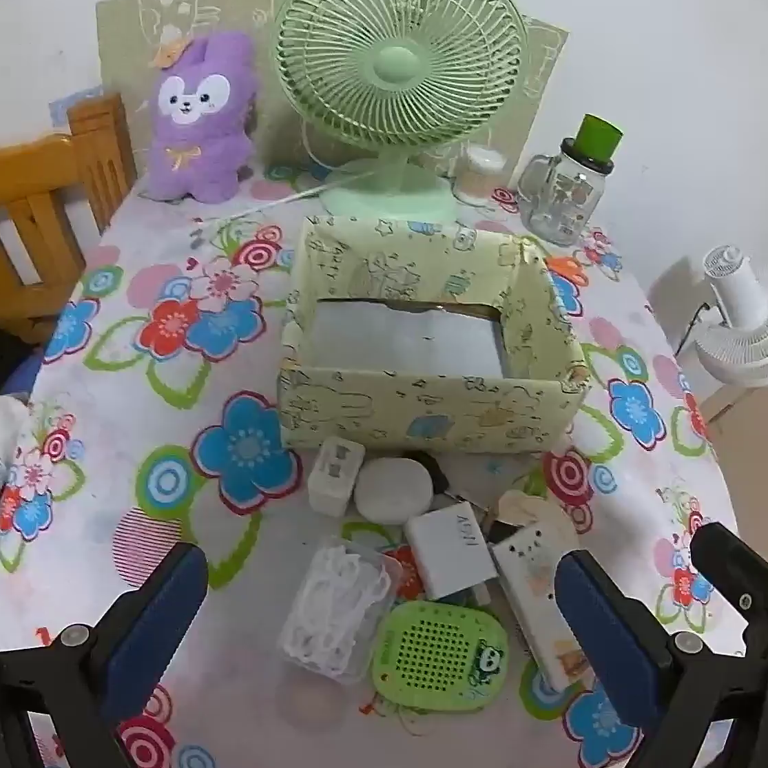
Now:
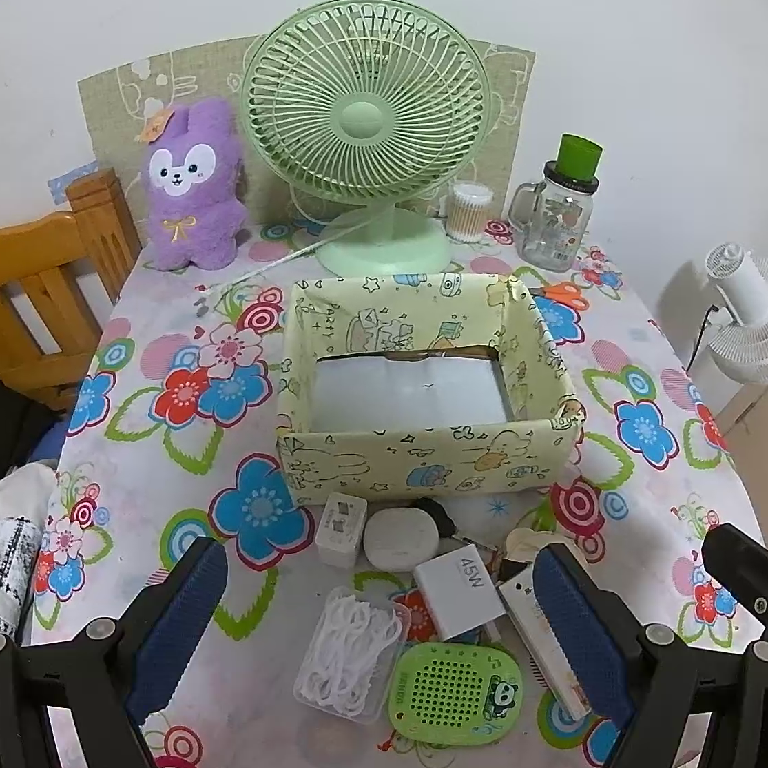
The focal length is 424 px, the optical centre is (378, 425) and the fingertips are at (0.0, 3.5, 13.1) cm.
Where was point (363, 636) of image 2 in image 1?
[351, 591]
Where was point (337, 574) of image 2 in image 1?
[326, 523]
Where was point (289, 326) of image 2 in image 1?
[298, 259]
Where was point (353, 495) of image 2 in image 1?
[351, 440]
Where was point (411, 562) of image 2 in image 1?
[403, 515]
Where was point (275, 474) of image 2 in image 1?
[265, 413]
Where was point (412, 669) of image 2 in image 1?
[399, 628]
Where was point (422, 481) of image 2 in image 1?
[423, 432]
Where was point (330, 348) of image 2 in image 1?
[332, 290]
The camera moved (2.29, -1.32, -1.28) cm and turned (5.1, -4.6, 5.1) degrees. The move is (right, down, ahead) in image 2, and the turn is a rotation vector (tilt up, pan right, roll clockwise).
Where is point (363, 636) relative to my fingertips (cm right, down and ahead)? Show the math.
Match in image 1: (351, 591)
Lens distortion: noticeable, but triangulation still works here
With the camera's turn undone = (351, 591) rotated by (-5.1, 4.6, -5.1) degrees = (402, 636)
Parallax in x = 402 - 363 = 39 px
Pixels from centre = 402 - 378 = 24 px
Depth = (focal length × move right - pixels from centre × move ahead) / parallax = (424 × 2.29 - 24 × (-1.28)) / 39 = (970.96 - (-30.72)) / 39 = 1001.68 / 39 = 25.7 cm
Right of the camera ≈ -1.0 cm
Down from the camera ≈ 14.1 cm
Offset = (right, down, depth) - fingertips = (-1.0, 14.1, 25.7) - (0.0, 3.5, 13.1) = (-1.0, 10.6, 12.6) cm
If I closed now, would that point be between the fingertips? no
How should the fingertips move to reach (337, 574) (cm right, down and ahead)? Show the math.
Match in image 1: (326, 523)
Lens distortion: small
With the camera's turn undone = (326, 523) rotated by (-5.1, 4.6, -5.1) degrees = (370, 566)
Parallax in x = 370 - 337 = 33 px
Pixels from centre = 370 - 378 = -8 px
Depth = (focal length × move right - pixels from centre × move ahead) / parallax = (424 × 2.29 - (-8) × (-1.28)) / 33 = (970.96 - 10.24) / 33 = 960.72 / 33 = 29.1 cm
Right of the camera ≈ -3.0 cm
Down from the camera ≈ 10.7 cm
Offset = (right, down, depth) - fingertips = (-3.0, 10.7, 29.1) - (0.0, 3.5, 13.1) = (-3.0, 7.2, 16.0) cm
If I closed now, would that point be between the fingertips? no
